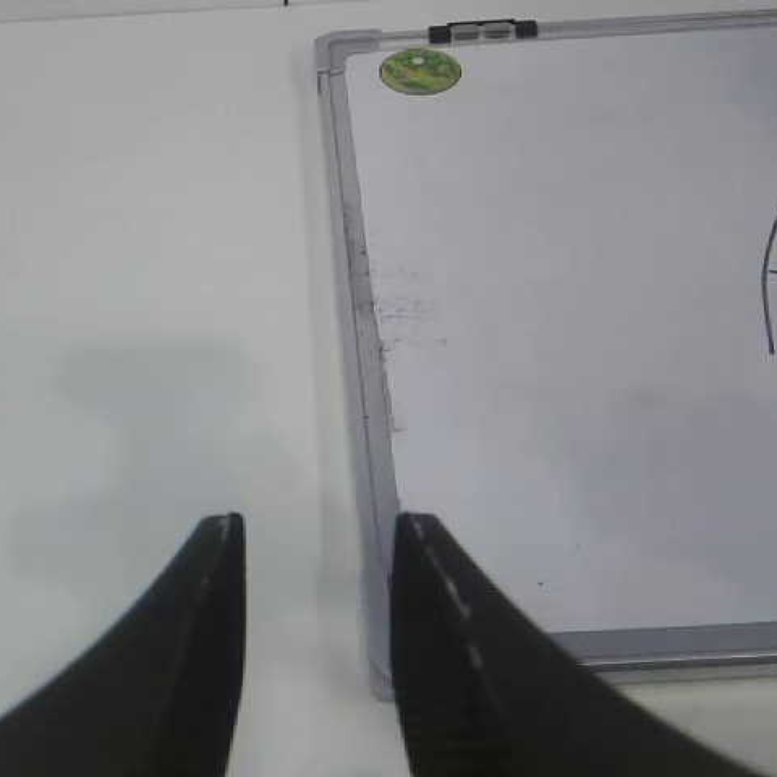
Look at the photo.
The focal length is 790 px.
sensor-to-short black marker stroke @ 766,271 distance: 0.42 m
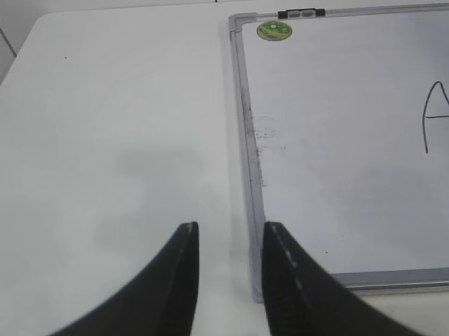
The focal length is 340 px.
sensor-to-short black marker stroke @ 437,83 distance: 0.45 m
